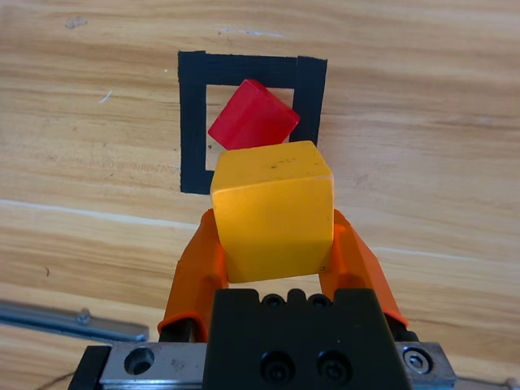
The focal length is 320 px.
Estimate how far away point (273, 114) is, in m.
0.18
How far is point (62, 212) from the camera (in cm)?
27.9
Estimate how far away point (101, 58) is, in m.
0.23
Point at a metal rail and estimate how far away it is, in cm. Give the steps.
Position in the image: (74, 321)
Edge pixels: (71, 335), (75, 311)
Apparent span = √((75 - 71)² + (335 - 311)²) = 24 px
Actual span ≈ 2.2 cm
Depth = focal length × actual span / apparent span = 320 × 2.2 / 24 = 29.3 cm
